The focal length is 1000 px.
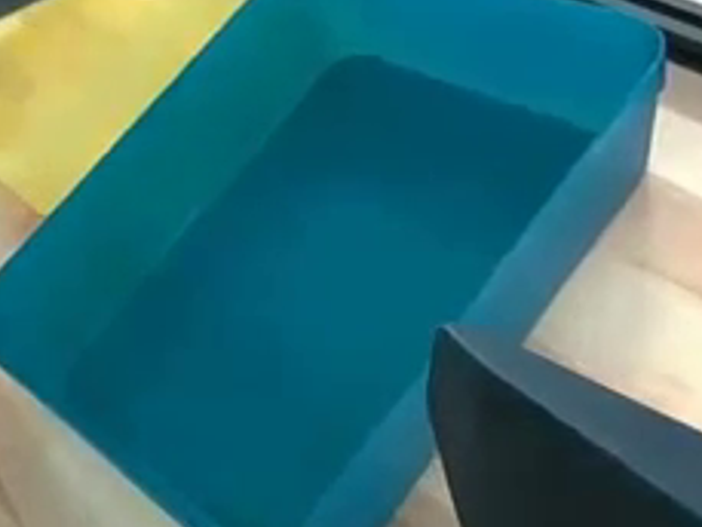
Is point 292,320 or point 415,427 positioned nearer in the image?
point 415,427

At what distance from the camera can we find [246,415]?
427 millimetres

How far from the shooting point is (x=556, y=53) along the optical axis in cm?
43.9

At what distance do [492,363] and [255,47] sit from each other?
405 millimetres

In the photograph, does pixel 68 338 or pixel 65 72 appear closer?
pixel 68 338

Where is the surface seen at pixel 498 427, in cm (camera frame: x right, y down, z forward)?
(1.3, 1.5, 9.8)

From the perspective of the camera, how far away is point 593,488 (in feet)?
0.276

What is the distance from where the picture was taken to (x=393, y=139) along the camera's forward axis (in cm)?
48.9

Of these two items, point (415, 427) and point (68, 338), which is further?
point (68, 338)

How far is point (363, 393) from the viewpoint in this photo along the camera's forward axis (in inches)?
16.52

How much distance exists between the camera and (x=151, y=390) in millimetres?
445

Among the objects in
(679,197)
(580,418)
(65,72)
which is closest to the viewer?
(580,418)

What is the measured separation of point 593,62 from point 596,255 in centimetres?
7.8

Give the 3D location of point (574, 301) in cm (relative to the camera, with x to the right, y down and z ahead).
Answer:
(8.4, 1.4, 42.0)

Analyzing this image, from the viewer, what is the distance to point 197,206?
490 millimetres

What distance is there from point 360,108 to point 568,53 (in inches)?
4.35

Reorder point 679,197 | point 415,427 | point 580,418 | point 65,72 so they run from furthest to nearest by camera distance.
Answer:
point 65,72, point 679,197, point 415,427, point 580,418

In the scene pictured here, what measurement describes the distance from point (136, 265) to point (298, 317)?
0.280 feet

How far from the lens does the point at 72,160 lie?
19.53 inches

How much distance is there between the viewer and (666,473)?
8.0 cm

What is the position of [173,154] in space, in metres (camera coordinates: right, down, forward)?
(-0.084, -0.051, 0.466)

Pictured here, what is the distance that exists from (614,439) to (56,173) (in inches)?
17.62

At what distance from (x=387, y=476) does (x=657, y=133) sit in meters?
0.193
